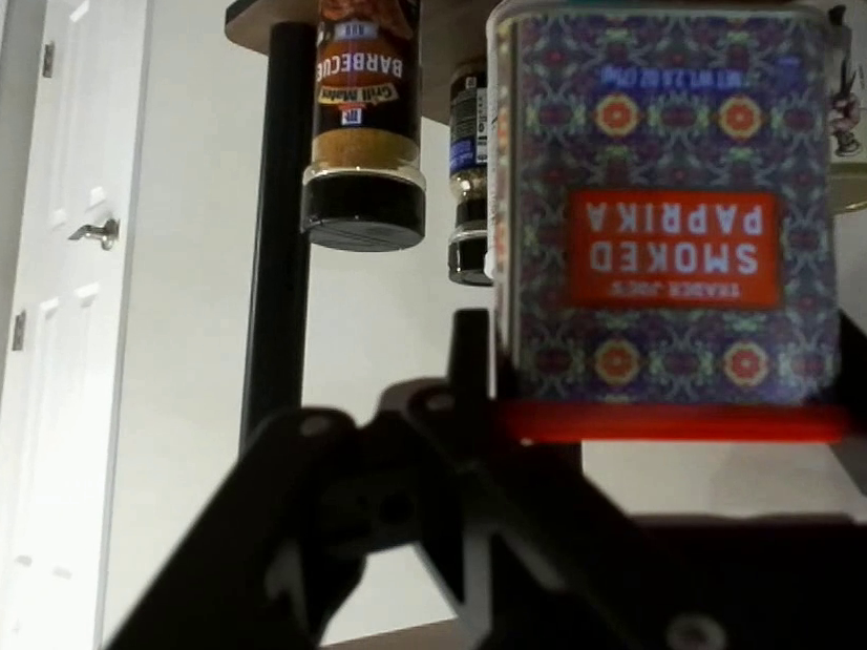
**Question:** Check whether the width of the small box-shaped tin is under 10 cm.
**Answer:** Yes

**Question:** what is distance of the small box-shaped tin to the camera
**Answer:** 13.9 cm

